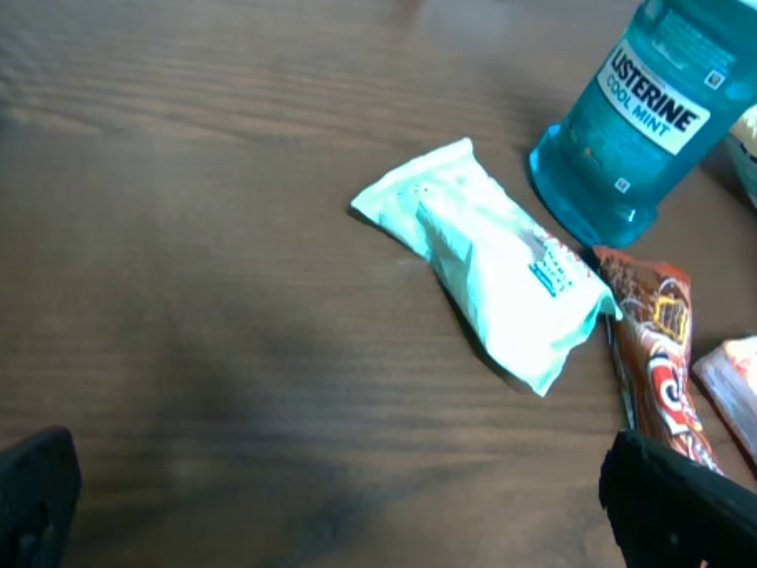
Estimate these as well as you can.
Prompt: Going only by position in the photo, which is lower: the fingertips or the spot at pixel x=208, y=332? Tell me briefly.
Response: In the photo, the fingertips appear lower than the spot at pixel x=208, y=332.

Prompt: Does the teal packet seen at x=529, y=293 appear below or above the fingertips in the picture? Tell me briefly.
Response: The teal packet seen at x=529, y=293 appears above the fingertips in the picture.

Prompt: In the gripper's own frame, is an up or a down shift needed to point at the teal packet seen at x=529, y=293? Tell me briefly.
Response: Go down.

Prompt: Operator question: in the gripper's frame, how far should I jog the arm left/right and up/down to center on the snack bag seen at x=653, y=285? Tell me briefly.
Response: Move the gripper 15 centimetres right and 5 centimetres down.

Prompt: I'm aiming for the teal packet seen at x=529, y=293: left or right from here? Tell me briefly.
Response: It's right for the teal packet.

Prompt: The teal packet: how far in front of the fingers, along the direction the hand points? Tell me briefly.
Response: The teal packet: 13 centimetres.

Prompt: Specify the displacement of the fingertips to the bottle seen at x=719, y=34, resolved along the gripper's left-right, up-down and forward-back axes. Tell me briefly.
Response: Looks like 15 centimetres right, 6 centimetres up and 16 centimetres forward.

